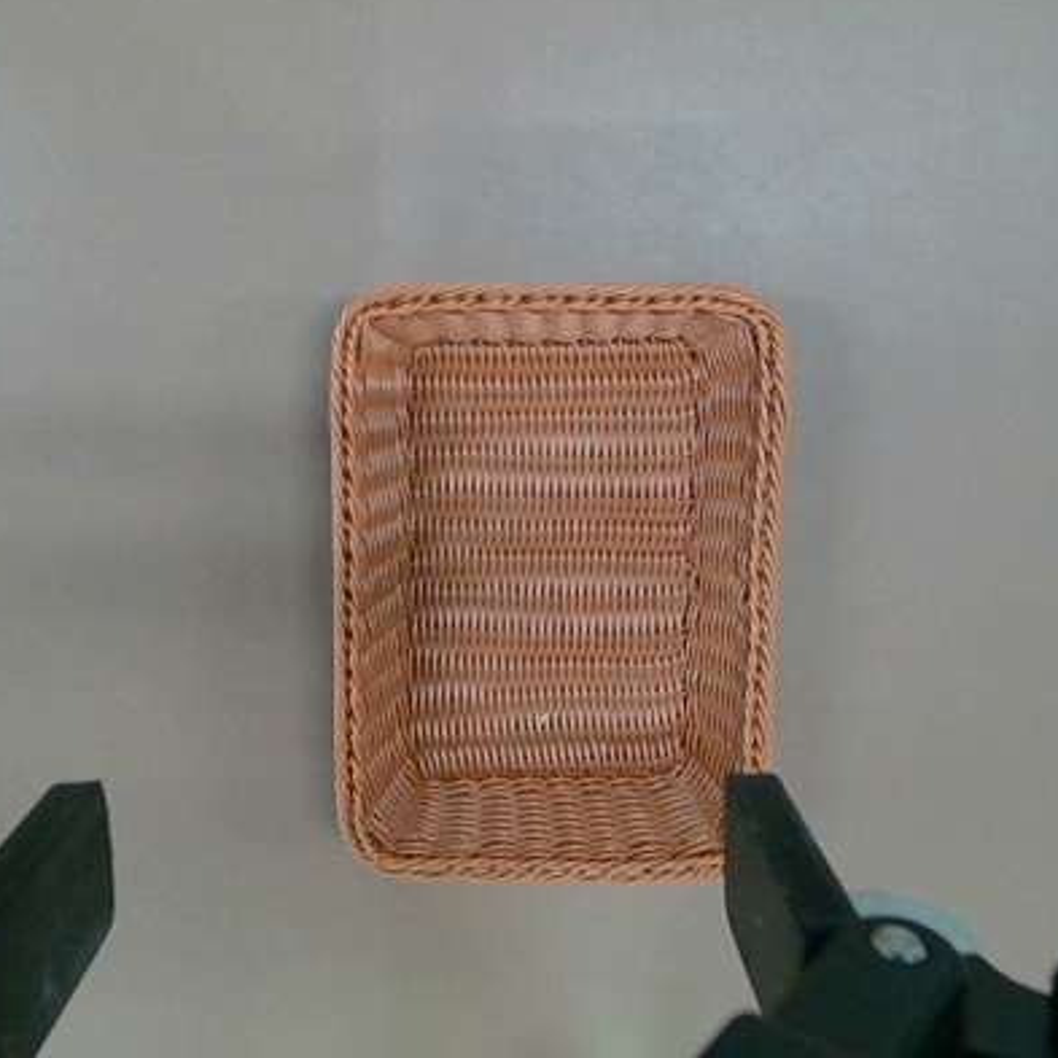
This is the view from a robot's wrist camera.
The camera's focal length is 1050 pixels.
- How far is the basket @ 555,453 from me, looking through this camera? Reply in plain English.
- The camera sees the basket @ 555,453 at a depth of 61.5 centimetres.
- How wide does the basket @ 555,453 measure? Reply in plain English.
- The basket @ 555,453 measures 23.9 centimetres across.
